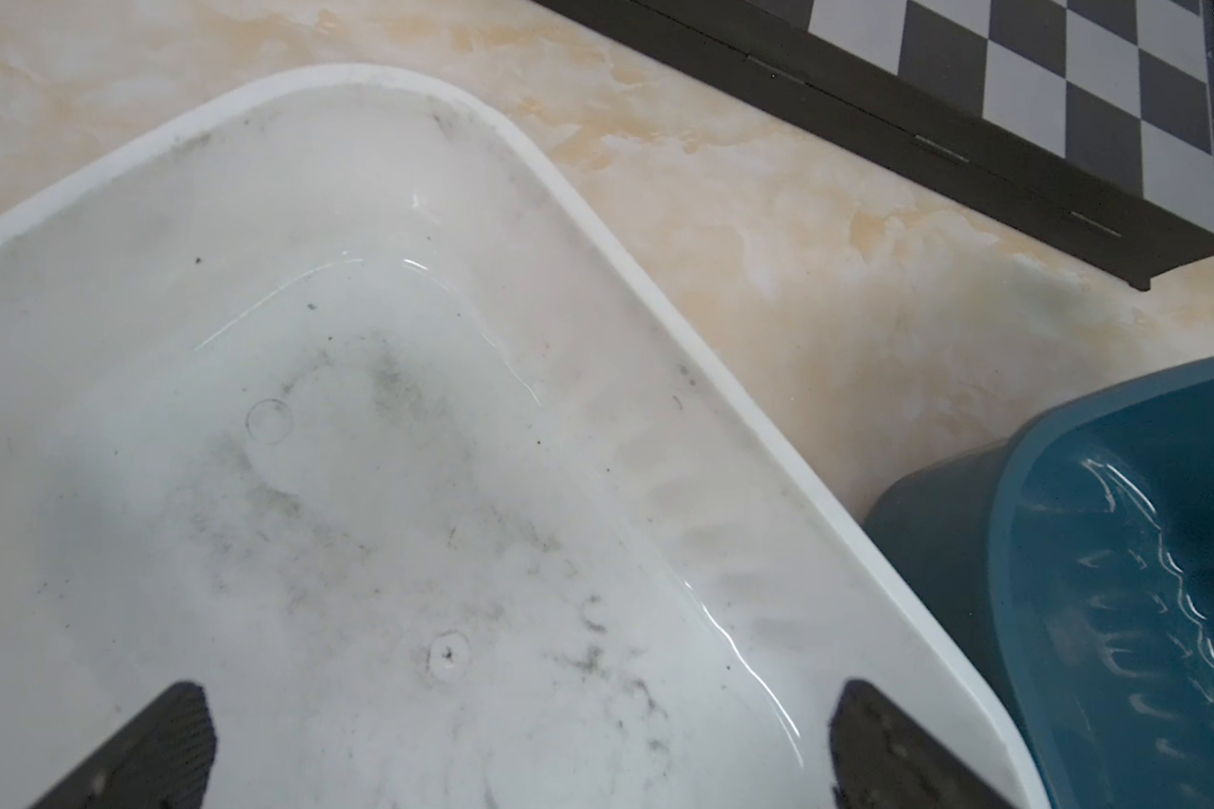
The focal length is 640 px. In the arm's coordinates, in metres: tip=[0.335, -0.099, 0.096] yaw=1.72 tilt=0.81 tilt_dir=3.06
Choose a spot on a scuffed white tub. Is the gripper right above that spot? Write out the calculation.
Scuffed white tub: at (290, 424)
Spot straight below the gripper: (453, 657)
Error right in the picture ≈ -0.049 m
Error up in the picture ≈ 0.058 m
Picture right, in the arm's axes = (cos(yaw), sin(yaw)) = (cos(1.72), sin(1.72)) = (-0.149, 0.989)
Picture up, in the arm's axes = (-sin(yaw), cos(yaw)) = (-0.989, -0.149)
Move = error right · picture right + error up · picture up = -0.049 · (-0.149, 0.989) + 0.058 · (-0.989, -0.149) = (-0.050, -0.057) m
Target = tip + move = (0.335, -0.099) + (-0.050, -0.057) = (0.285, -0.156) m
Length of the move = √((-0.050)² + (-0.057)²) = 0.076 m
Lined up (within 0.02 m)? 0.076 ≥ 0.02, so no
